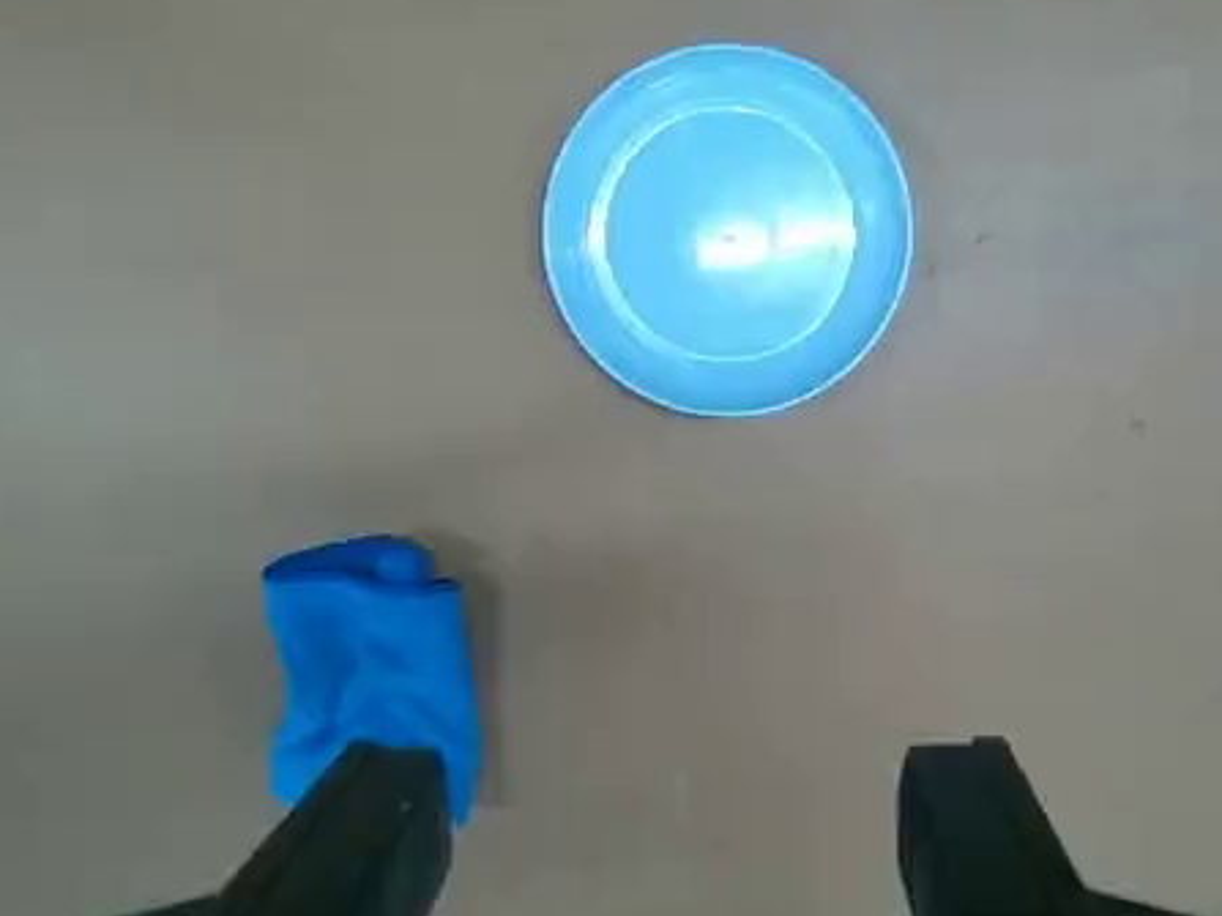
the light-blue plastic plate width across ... 197 mm
